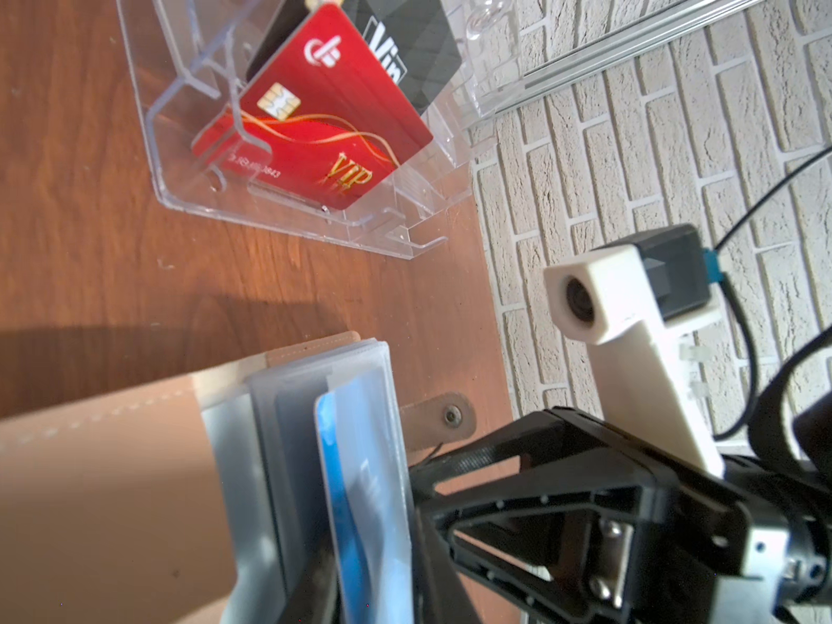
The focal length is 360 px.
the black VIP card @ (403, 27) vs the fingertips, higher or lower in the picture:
higher
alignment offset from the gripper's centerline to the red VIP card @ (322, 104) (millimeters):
left by 17, then up by 96
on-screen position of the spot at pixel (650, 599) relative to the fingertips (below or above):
below
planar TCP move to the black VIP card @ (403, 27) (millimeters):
right by 8, then up by 116
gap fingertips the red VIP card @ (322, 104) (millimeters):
115
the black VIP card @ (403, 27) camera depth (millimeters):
110
